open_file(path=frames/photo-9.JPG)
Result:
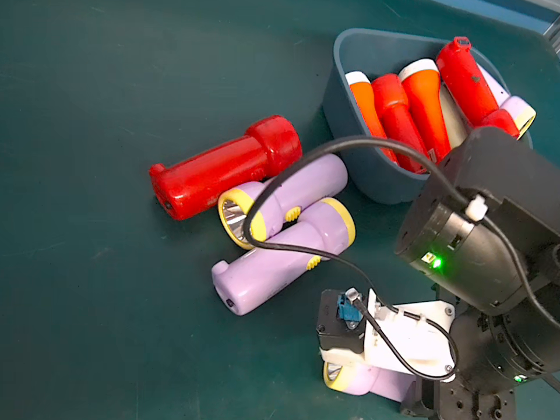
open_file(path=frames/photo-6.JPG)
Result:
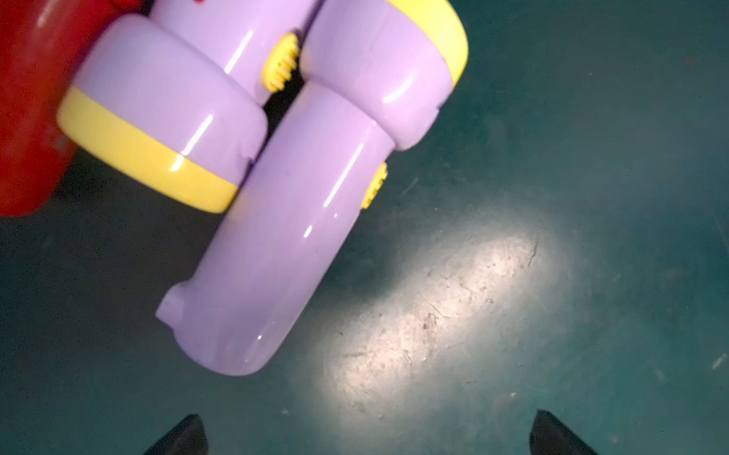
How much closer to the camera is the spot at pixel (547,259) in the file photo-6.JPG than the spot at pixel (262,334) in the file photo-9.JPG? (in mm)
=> 154
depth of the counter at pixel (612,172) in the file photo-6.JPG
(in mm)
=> 155
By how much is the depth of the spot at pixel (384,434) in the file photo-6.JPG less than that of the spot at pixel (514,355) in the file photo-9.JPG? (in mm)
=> 27
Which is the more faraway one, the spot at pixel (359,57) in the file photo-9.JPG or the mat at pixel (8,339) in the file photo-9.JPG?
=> spot at pixel (359,57) in the file photo-9.JPG
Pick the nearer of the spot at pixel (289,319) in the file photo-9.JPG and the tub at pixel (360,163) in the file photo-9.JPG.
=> spot at pixel (289,319) in the file photo-9.JPG
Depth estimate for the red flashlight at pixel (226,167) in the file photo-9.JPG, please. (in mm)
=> 339
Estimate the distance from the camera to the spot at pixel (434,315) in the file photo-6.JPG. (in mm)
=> 151
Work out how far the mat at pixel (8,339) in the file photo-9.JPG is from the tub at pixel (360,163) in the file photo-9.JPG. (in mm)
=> 288
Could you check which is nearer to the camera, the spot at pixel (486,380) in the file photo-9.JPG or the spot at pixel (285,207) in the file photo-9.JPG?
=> spot at pixel (486,380) in the file photo-9.JPG
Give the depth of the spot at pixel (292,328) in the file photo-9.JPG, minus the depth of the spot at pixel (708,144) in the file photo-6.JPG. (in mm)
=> 155
